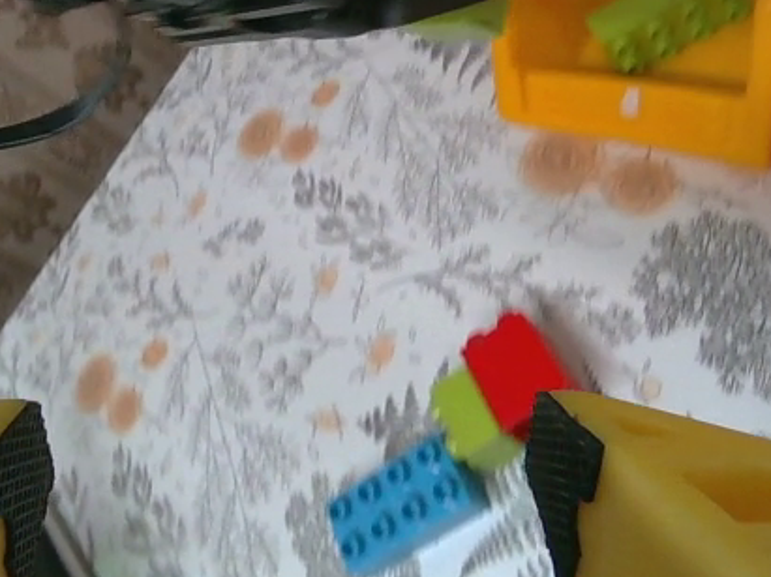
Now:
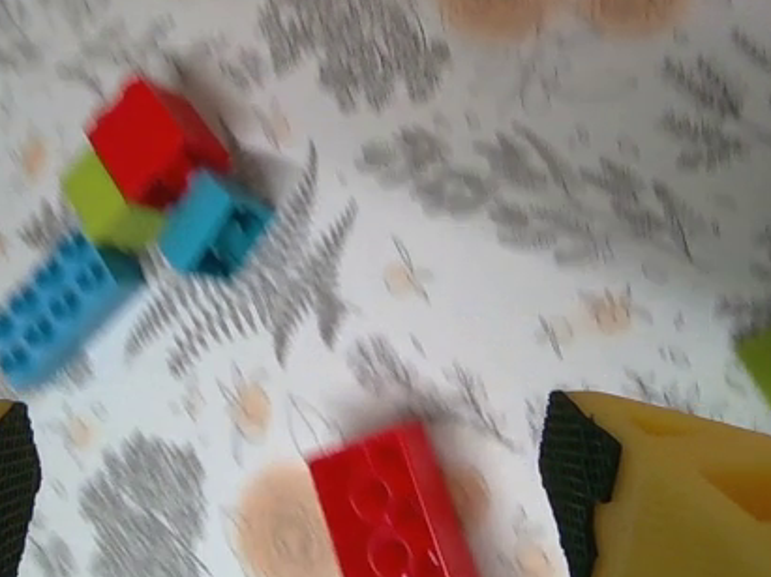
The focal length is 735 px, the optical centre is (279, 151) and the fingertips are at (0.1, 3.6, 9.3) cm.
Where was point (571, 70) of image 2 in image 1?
out of view
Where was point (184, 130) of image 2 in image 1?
[560, 372]
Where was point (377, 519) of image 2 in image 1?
out of view
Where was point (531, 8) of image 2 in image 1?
out of view
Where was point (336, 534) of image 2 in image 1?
out of view
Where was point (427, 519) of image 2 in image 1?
out of view
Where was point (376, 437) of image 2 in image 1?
out of view
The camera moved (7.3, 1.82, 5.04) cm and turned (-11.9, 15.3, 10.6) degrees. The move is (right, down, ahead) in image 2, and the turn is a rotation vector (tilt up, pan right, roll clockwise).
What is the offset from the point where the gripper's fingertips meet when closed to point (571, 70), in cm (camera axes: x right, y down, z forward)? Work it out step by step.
Match in image 1: out of view, so can't triangulate
Estimated depth ≈ 23.0 cm
Right of the camera = (x - centre x) × depth / focal length = (571 - 279) × 23.0 / 735 = 9.1 cm
Down from the camera = (y - centre y) × depth / focal length = (70 - 151) × 23.0 / 735 = -2.5 cm
Offset = (right, down, depth) - fingertips = (9.1, -2.5, 23.0) - (0.1, 3.6, 9.3) = (9.0, -6.1, 13.7) cm
Is that point where the fingertips would close? no
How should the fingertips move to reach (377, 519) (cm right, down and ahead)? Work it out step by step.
Match in image 1: out of view, so can't triangulate
Estimated depth ≈ 20.5 cm
Right of the camera ≈ 2.8 cm
Down from the camera ≈ 10.4 cm
Offset = (right, down, depth) - fingertips = (2.8, 10.4, 20.5) - (0.1, 3.6, 9.3) = (2.7, 6.8, 11.2) cm
Is that point where the fingertips would close? no
